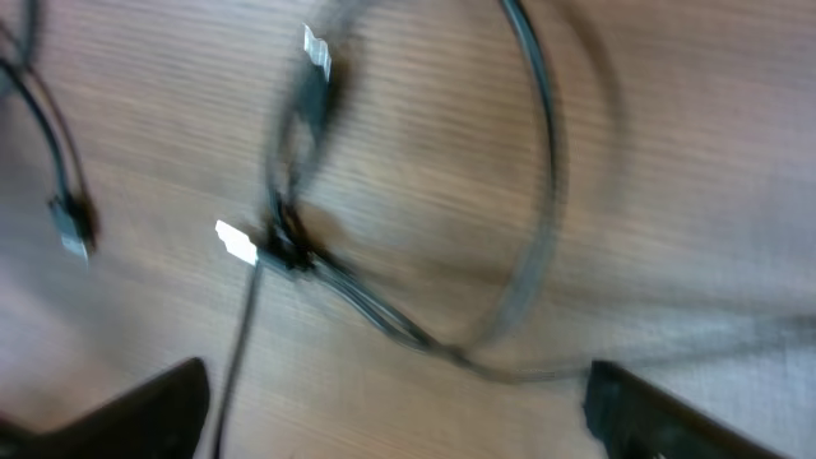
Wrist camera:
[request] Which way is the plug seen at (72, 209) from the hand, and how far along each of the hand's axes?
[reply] Left by 14.3 cm, up by 0.5 cm and forward by 9.1 cm.
